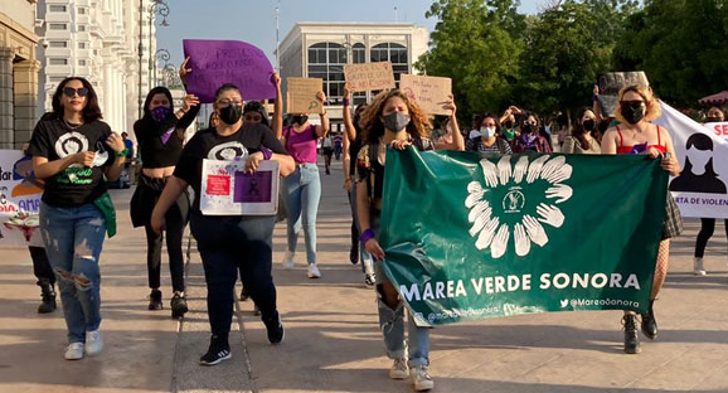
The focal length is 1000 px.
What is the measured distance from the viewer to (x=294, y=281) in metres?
10.4

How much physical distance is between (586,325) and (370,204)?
90.4 inches

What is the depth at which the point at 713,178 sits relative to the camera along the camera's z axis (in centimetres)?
996

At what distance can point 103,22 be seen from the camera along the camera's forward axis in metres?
66.0

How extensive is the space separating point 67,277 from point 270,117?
5.06 m

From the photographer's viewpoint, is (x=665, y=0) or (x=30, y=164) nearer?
(x=30, y=164)

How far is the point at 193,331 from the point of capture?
302 inches

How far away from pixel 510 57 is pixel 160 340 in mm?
47879

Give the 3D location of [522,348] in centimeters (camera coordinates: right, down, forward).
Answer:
(108, 104, 681)

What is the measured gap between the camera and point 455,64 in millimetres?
54739

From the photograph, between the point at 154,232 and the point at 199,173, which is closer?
the point at 199,173

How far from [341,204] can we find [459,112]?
4146cm

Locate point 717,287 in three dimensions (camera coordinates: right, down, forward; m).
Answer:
(3.32, 0.86, 9.22)

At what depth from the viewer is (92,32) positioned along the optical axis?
2316 inches

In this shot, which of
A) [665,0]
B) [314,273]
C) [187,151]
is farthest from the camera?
[665,0]

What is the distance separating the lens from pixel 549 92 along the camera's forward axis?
51696 mm

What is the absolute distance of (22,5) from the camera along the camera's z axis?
31041 mm

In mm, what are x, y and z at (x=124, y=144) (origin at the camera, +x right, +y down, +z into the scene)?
(-1605, -350, 6876)

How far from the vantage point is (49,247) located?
6.82 metres

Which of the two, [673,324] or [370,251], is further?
[673,324]

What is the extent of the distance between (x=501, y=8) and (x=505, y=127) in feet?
128

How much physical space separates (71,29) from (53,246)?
2038 inches

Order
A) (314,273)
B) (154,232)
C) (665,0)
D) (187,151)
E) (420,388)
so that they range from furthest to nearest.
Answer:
(665,0) > (314,273) > (154,232) > (187,151) > (420,388)
